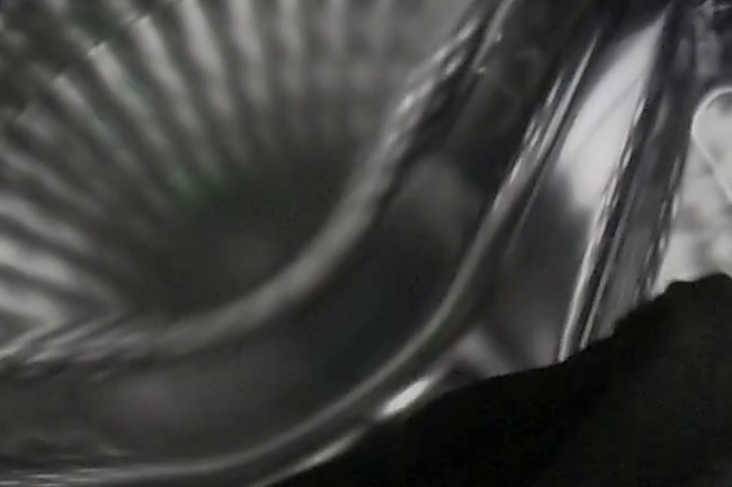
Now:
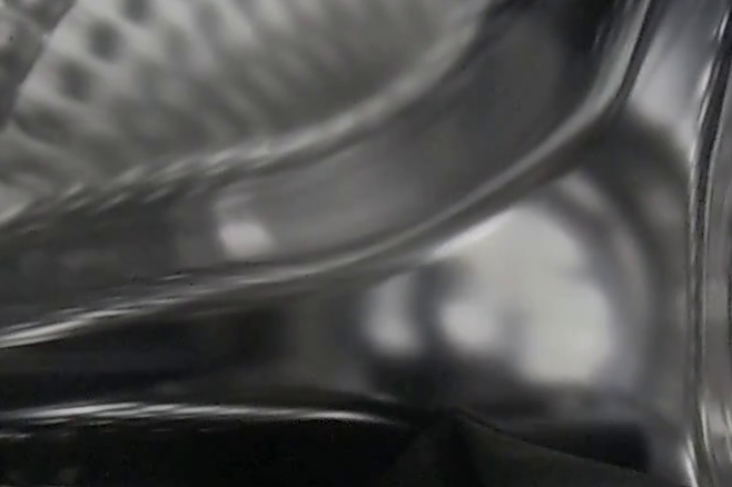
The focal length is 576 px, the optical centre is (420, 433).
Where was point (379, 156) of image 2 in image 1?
[287, 323]
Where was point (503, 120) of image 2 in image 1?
[407, 285]
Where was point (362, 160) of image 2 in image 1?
[270, 328]
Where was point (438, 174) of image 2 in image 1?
[343, 341]
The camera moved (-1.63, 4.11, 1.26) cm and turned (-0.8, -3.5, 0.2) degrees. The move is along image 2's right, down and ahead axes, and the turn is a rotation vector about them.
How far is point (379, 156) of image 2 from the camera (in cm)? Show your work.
In image 1: (287, 323)
Lens distortion: too large to triangulate
Depth ≈ 14.3 cm
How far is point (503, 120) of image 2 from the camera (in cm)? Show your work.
In image 1: (407, 285)
Lens distortion: too large to triangulate
Depth ≈ 14.2 cm
